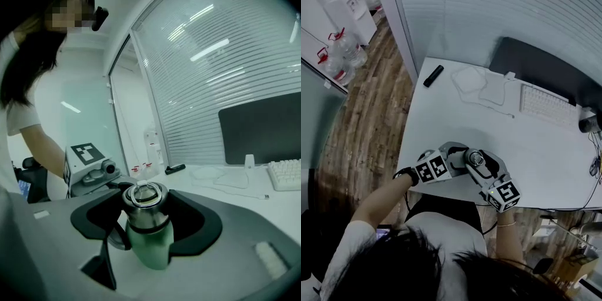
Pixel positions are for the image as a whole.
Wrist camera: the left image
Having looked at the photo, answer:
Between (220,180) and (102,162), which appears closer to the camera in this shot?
(102,162)

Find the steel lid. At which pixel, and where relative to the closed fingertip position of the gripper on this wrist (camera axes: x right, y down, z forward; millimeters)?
(144, 204), offset (7, -1, -35)

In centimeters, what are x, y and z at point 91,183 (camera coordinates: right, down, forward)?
(-9.4, 5.3, 12.2)

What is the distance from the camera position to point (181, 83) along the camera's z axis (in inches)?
16.41

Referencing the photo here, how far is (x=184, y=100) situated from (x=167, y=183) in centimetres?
43.7

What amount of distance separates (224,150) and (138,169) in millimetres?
1424

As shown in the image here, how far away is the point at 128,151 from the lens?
1.626 meters

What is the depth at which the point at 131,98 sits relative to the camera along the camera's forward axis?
5.737 ft

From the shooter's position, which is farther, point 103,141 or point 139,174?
point 139,174

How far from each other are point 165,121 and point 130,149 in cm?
118.9

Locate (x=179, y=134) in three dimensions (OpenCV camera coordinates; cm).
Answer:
(17.7, -9.8, 52.2)

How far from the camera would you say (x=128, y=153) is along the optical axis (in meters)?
1.632

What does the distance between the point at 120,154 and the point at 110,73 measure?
4.794 ft

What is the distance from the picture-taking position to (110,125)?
1.250 m

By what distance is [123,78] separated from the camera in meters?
1.641

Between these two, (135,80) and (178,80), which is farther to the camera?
(135,80)

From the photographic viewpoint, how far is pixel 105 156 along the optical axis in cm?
16.6

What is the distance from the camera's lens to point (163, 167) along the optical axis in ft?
5.816
